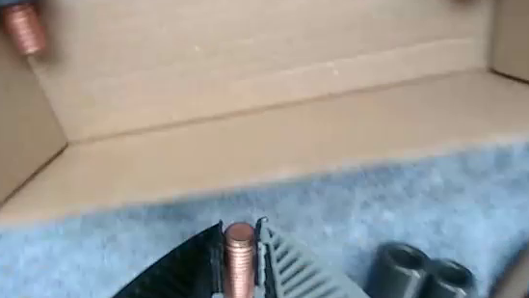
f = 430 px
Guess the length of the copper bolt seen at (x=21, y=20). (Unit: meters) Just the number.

0.013

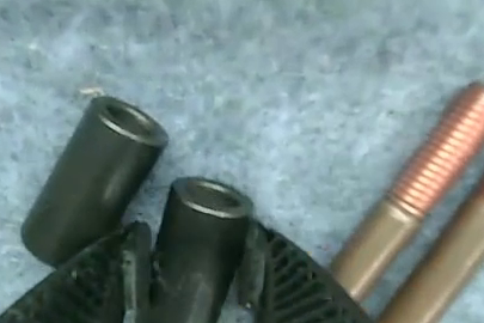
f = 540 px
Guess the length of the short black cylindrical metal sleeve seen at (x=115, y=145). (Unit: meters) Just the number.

0.037

